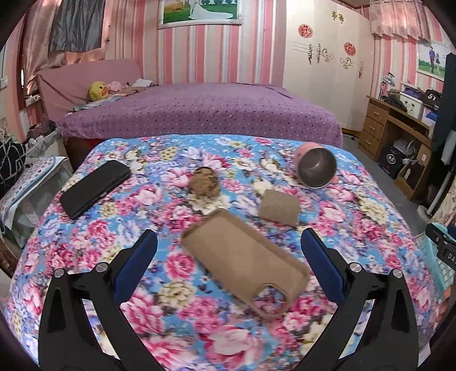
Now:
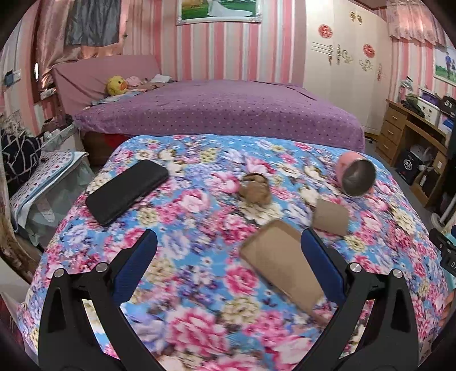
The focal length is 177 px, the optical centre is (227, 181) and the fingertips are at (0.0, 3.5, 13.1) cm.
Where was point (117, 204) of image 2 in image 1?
[85, 200]
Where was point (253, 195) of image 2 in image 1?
[199, 187]
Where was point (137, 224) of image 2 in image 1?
[99, 216]
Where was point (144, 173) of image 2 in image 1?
[109, 172]
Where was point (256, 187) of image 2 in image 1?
[201, 180]
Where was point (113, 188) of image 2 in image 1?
[82, 186]
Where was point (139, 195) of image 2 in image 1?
[103, 191]
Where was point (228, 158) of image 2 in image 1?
[186, 156]
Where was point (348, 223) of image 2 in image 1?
[301, 213]
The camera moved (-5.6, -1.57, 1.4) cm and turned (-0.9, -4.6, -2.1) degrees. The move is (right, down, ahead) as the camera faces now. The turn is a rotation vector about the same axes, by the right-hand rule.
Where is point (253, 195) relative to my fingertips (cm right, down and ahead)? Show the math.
In image 1: (199, 187)
Lens distortion: small
With the camera's turn undone = (199, 187) rotated by (0.9, 4.6, 2.1) degrees = (213, 183)
Shift in x = 213 - 253 = -40 px
Pixels from centre = 213 - 227 = -14 px
Depth = (focal length · move right - pixels from centre · move ahead) / shift = (177 · (-5.6) - (-14) · 1.4) / (-40) = (-991.2 - (-19.6)) / (-40) = -971.6 / (-40) = 24.3 cm
Right of the camera = (x - centre x) · depth / focal length = (253 - 227) · 24.3 / 177 = 3.6 cm
Down from the camera = (y - centre y) · depth / focal length = (195 - 181) · 24.3 / 177 = 1.9 cm
From the fingertips = (right, down, depth) - fingertips = (3.6, 1.9, 24.3) - (0.0, 3.5, 13.1) = (3.6, -1.6, 11.2) cm
Between the fingers? no
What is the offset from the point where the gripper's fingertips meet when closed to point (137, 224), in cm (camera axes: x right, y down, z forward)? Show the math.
In image 1: (99, 216)
Lens distortion: too large to triangulate
Depth ≈ 21.5 cm
Right of the camera ≈ -12.4 cm
Down from the camera ≈ 5.9 cm
From the fingertips = (right, down, depth) - fingertips = (-12.4, 5.9, 21.5) - (0.0, 3.5, 13.1) = (-12.4, 2.4, 8.4) cm
Between the fingers? no
